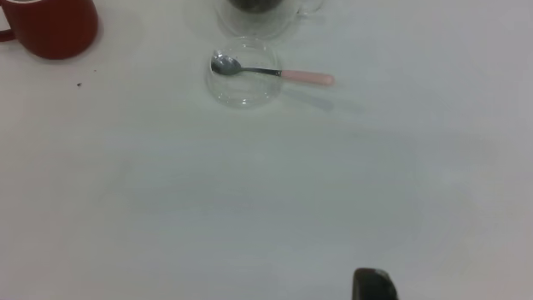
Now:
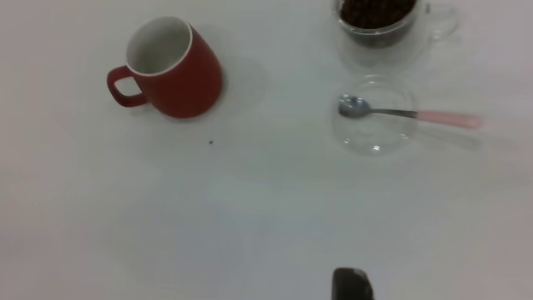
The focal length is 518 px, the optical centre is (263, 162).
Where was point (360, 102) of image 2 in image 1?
[231, 60]
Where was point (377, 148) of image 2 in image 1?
[245, 102]
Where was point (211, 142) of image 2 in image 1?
[79, 85]
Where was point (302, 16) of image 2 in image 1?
out of view
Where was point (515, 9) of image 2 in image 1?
out of view
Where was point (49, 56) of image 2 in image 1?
out of view
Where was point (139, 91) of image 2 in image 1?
[8, 26]
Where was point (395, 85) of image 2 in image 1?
[266, 51]
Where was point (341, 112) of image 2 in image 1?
[213, 68]
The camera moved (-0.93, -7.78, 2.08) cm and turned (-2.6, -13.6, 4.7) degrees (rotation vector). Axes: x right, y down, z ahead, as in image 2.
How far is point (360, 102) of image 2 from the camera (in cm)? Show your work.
Match in image 1: (231, 60)
Lens distortion: small
With the camera's turn undone = (231, 60) rotated by (2.6, 13.6, -4.7) degrees = (346, 32)
Disparity in y = 32 - 102 = -70 px
Pixels from centre = 32 - 162 = -130 px
Depth = (focal length × move down - pixels from centre × move ahead) / disparity = (518 × (-7.78) - (-130) × 2.08) / (-70) = (-4030.04 - (-270.4)) / (-70) = -3759.64 / (-70) = 53.7 cm
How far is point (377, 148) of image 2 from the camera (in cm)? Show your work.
Match in image 1: (245, 102)
Lens distortion: small
With the camera's turn undone = (245, 102) rotated by (2.6, 13.6, -4.7) degrees = (364, 73)
Disparity in y = 73 - 148 = -75 px
Pixels from centre = 73 - 162 = -89 px
Depth = (focal length × move down - pixels from centre × move ahead) / disparity = (518 × (-7.78) - (-89) × 2.08) / (-75) = (-4030.04 - (-185.12)) / (-75) = -3844.92 / (-75) = 51.3 cm
